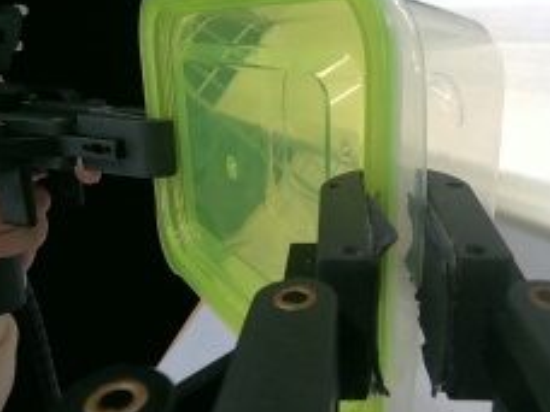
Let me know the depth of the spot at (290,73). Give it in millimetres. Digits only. 174
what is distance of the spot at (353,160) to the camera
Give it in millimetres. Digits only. 160
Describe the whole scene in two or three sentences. A clear plastic container with a translucent green lid is held up on its side, with black gripper jaws on either side of its rim in the foreground. Another black gripper touches the lid's edge from the left, and part of a person's hand shows at the left edge. The background is dark on the left and bright white on the right.
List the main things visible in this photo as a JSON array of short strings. ["clear plastic container", "translucent green lid", "black gripper jaws in the foreground", "second black gripper on the left", "part of a person's hand"]
